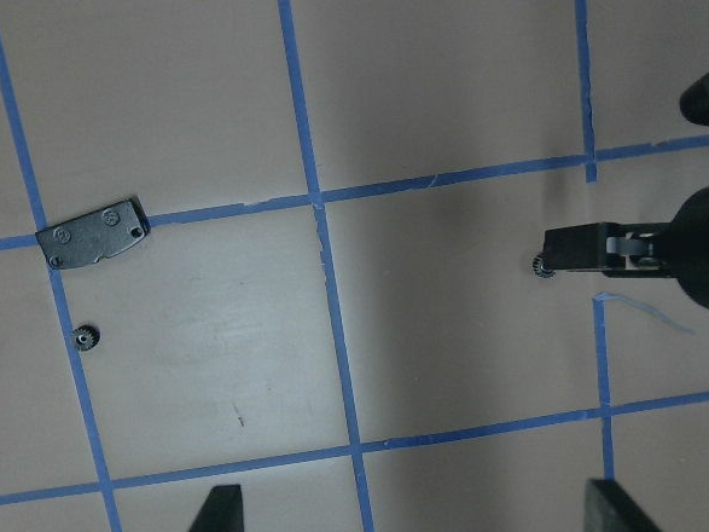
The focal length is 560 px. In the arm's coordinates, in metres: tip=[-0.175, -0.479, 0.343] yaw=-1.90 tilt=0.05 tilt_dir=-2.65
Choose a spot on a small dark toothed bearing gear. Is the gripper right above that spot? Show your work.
Small dark toothed bearing gear: pixel (86, 337)
Going straight down, the gripper lands at: (370, 300)
Error right in the picture ≈ -0.254 m
Error up in the picture ≈ -0.028 m
Picture right, in the arm's axes = (cos(yaw), sin(yaw)) = (cos(-1.90), sin(-1.90)) = (-0.323, -0.946)
Picture up, in the arm's axes = (-sin(yaw), cos(yaw)) = (0.946, -0.323)
Move = error right × picture right + error up × picture up = -0.254 × (-0.323, -0.946) + (-0.028) × (0.946, -0.323) = (0.056, 0.249) m
Goal = tip + move = (-0.175, -0.479) + (0.056, 0.249) = (-0.119, -0.230) m
Distance to move = √(0.056² + 0.249²) = 0.255 m
Lined up (within 0.02 m)? 0.255 ≥ 0.02, so no
